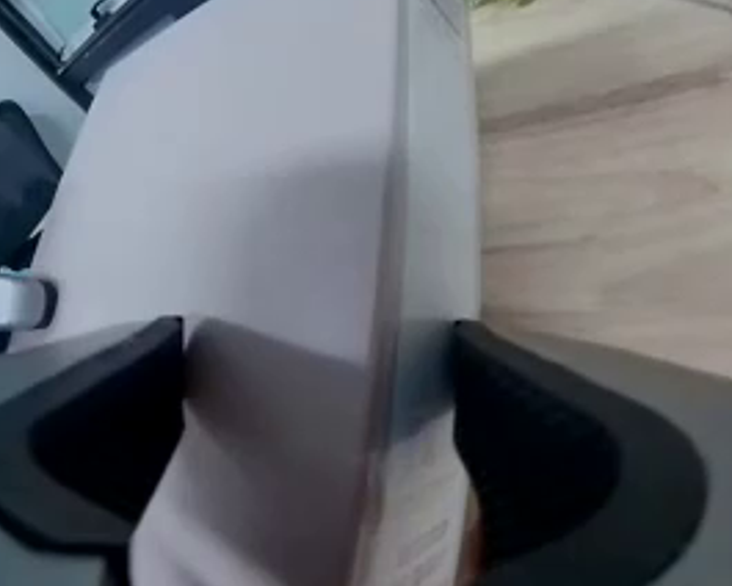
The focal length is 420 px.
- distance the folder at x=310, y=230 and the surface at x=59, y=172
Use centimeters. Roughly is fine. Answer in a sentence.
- A string stretched from the folder at x=310, y=230 to the surface at x=59, y=172 would measure 154 centimeters.
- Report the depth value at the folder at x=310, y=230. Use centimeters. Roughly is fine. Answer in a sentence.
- The estimated depth of the folder at x=310, y=230 from the camera is 9 centimeters.
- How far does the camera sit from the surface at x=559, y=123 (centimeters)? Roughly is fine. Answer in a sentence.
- The z-distance from the camera to the surface at x=559, y=123 is 21 centimeters.
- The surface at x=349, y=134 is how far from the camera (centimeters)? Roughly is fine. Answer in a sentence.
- The estimated depth of the surface at x=349, y=134 from the camera is 9 centimeters.
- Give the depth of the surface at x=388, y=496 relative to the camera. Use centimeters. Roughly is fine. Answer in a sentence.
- Seen from the camera, the surface at x=388, y=496 lies at a depth of 9 centimeters.
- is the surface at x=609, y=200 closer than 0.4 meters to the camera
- Yes
